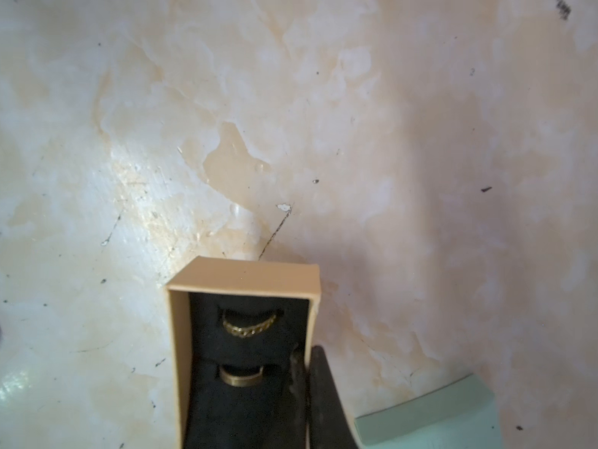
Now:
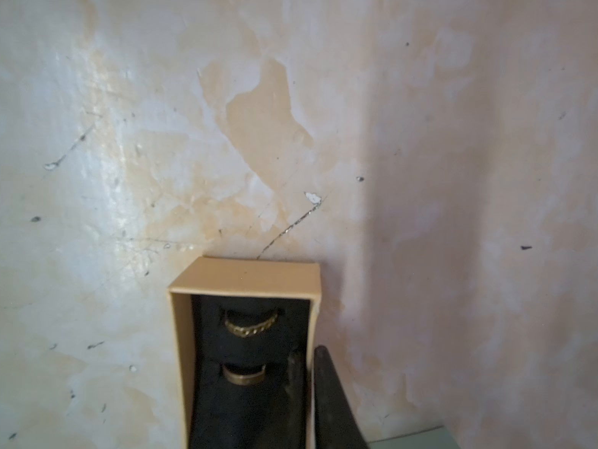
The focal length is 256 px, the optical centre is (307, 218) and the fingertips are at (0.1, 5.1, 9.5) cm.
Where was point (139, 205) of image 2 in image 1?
[164, 251]
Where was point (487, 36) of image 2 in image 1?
[380, 41]
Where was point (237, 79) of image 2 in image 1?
[205, 144]
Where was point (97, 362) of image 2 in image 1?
[164, 376]
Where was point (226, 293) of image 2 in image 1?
[224, 292]
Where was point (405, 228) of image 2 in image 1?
[366, 207]
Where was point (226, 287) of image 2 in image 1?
[224, 285]
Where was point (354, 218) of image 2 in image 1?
[321, 212]
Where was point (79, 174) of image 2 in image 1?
[122, 242]
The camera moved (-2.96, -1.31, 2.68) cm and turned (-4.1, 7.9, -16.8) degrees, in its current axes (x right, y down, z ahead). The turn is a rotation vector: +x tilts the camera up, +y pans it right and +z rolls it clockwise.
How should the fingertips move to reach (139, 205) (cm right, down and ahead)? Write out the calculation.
In image 1: (164, 251)
Lens distortion: small
With the camera's turn undone = (164, 251) rotated by (4.1, -7.9, 16.8) degrees = (113, 183)
Shift in x = 113 - 139 = -26 px
Pixels from centre = 113 - 307 = -194 px
Depth = (focal length * move right - pixels from centre * move ahead) / shift = (256 * (-2.96) - (-194) * 2.68) / (-26) = (-757.76 - (-519.92)) / (-26) = -237.84 / (-26) = 9.1 cm
Right of the camera = (x - centre x) * depth / focal length = (139 - 307) * 9.1 / 256 = -6.0 cm
Down from the camera = (y - centre y) * depth / focal length = (205 - 218) * 9.1 / 256 = -0.5 cm
From the fingertips = (right, down, depth) - fingertips = (-6.0, -0.5, 9.1) - (0.1, 5.1, 9.5) = (-6.1, -5.6, -0.4) cm
Between the fingers? no
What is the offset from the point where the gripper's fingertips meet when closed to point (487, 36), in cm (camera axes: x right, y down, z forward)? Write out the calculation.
In image 1: (380, 41)
Lens distortion: small
With the camera's turn undone = (380, 41) rotated by (4.1, -7.9, 16.8) degrees = (396, 46)
Shift in x = 396 - 487 = -91 px
Pixels from centre = 396 - 307 = 89 px
Depth = (focal length * move right - pixels from centre * move ahead) / shift = (256 * (-2.96) - 89 * 2.68) / (-91) = (-757.76 - 238.52) / (-91) = -996.28 / (-91) = 10.9 cm
Right of the camera ≈ 7.7 cm
Down from the camera ≈ -7.2 cm
From the fingertips = (right, down, depth) - fingertips = (7.7, -7.2, 10.9) - (0.1, 5.1, 9.5) = (7.6, -12.3, 1.4) cm
Between the fingers? no
